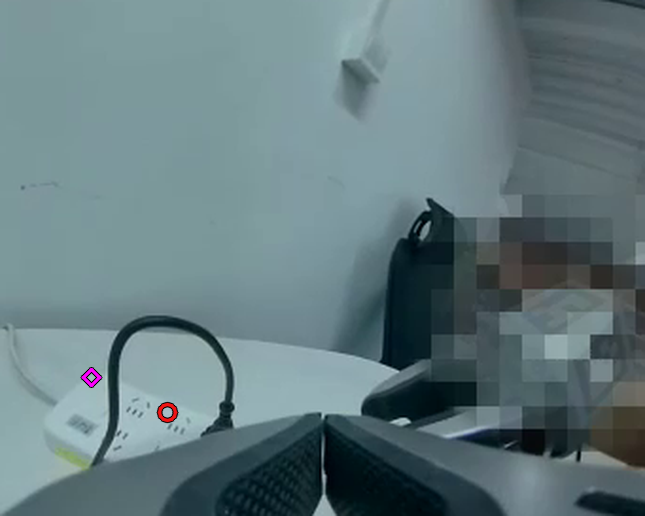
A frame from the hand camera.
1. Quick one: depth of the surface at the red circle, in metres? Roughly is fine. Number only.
0.23
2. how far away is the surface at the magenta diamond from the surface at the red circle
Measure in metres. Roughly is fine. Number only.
0.09
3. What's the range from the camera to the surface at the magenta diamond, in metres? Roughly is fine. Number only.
0.23
